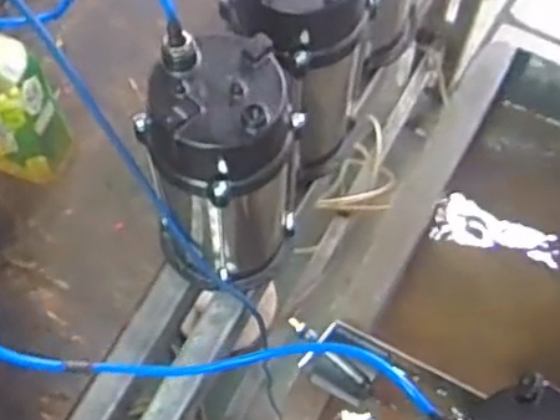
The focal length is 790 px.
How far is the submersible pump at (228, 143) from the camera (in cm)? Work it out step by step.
Endpoints: (165, 38), (259, 274)
Real span ≈ 24.0 cm
Span in the image = √((259 − 165)² + (274 − 38)²) = 254 px
Depth = focal length × real span / span in the image = 790 × 24.0 / 254 = 74.6 cm
